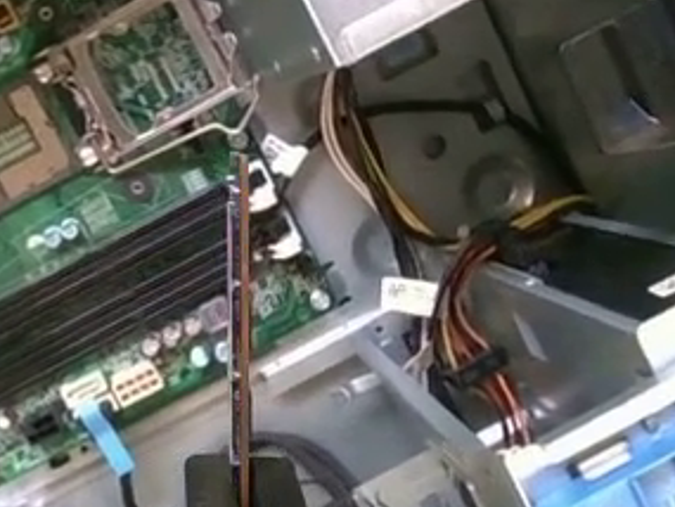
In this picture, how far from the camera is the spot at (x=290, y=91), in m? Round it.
0.38
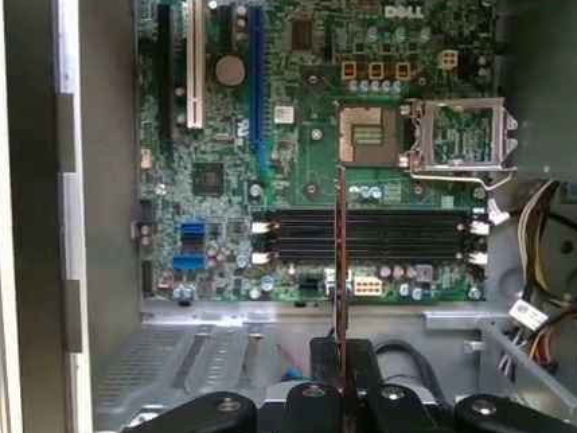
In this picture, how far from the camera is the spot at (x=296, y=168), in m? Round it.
0.37
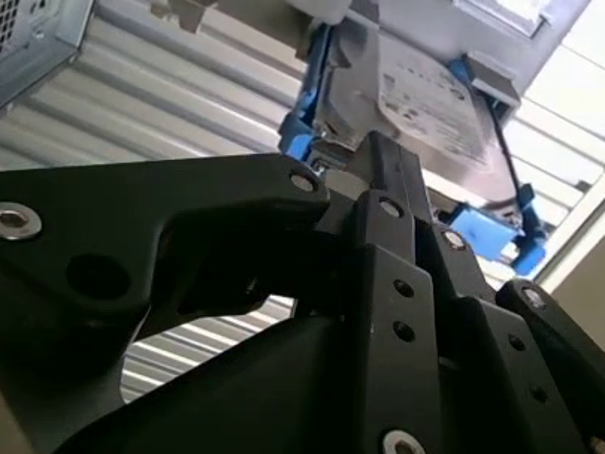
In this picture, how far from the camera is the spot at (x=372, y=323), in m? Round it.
0.08
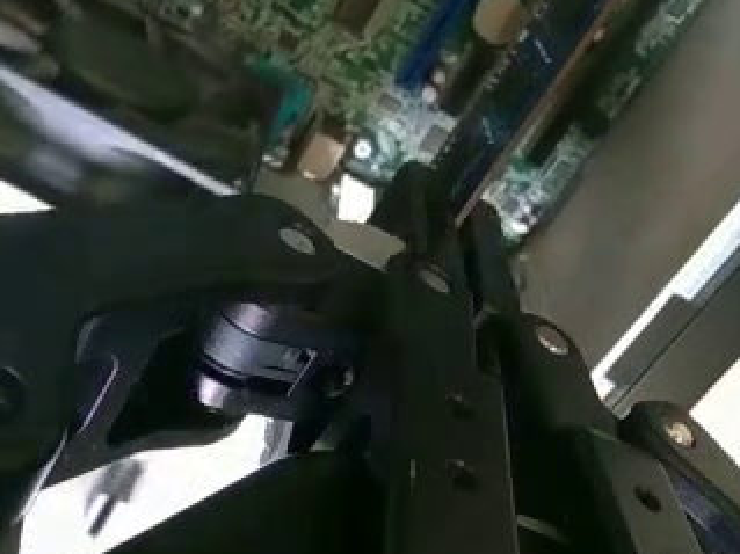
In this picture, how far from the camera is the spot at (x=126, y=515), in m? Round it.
0.48
